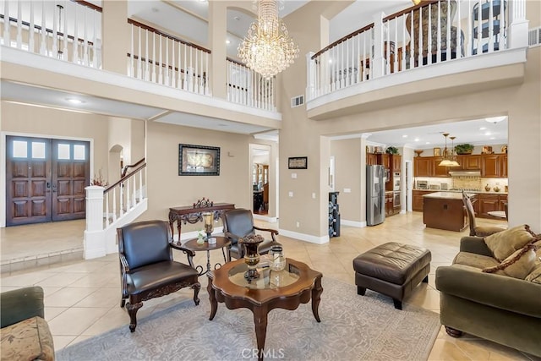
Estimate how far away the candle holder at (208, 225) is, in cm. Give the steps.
Edge pixels: (206, 211), (208, 240)
Physical span: about 38.5 cm
Span in pixels = sqrt((208 - 206)^2 + (240 - 211)^2) = 29 px
Focal length: about 250 px
Depth = focal length * physical span / span in pixels = 250 * 38.5 / 29 = 331.9 cm
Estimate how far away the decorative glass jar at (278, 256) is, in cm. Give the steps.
Edge pixels: (276, 245), (278, 271)
Physical span: about 26.8 cm
Span in pixels = sqrt((278 - 276)^2 + (271 - 245)^2) = 26 px
Depth = focal length * physical span / span in pixels = 250 * 26.8 / 26 = 257.7 cm
